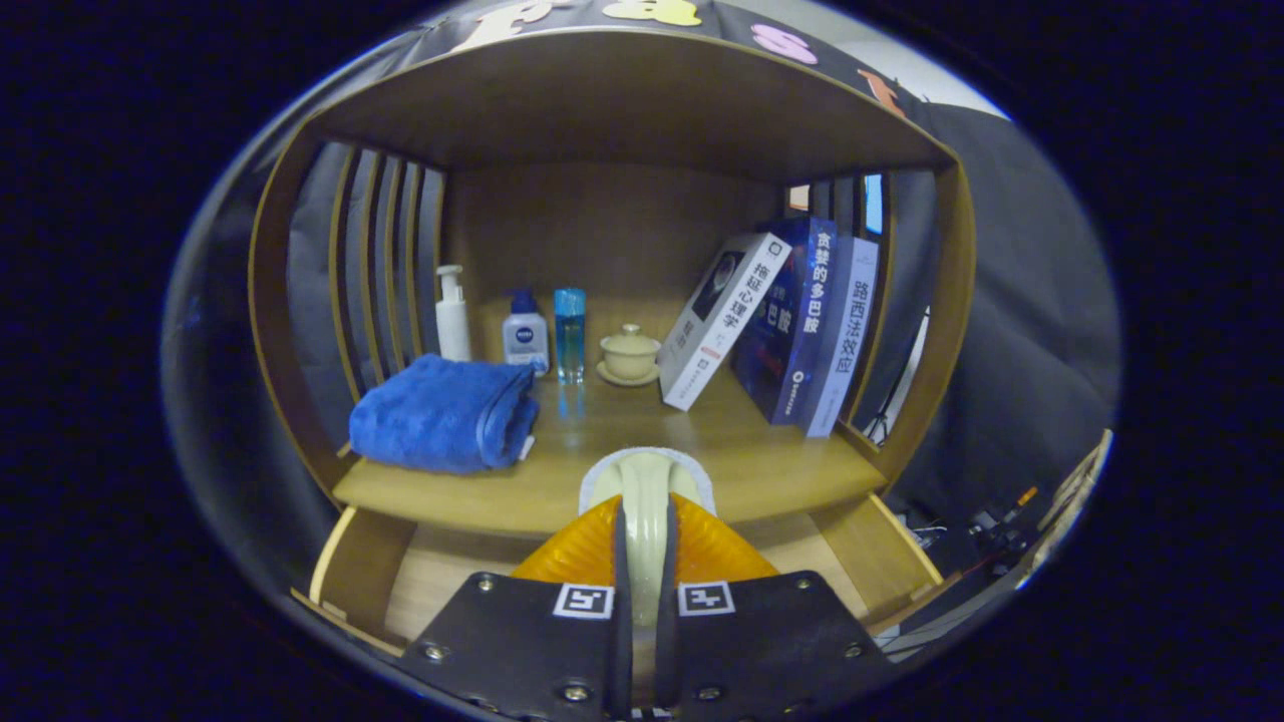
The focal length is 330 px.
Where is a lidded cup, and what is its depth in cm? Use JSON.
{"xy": [630, 356], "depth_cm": 40.6}
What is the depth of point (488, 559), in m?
0.26
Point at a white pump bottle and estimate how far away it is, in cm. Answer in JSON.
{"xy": [452, 316], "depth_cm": 36.8}
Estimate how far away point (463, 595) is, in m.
0.05
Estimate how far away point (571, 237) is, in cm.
43.1
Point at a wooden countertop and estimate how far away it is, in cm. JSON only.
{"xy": [772, 466], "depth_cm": 28.7}
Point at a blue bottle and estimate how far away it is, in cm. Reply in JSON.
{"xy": [570, 334], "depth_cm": 41.1}
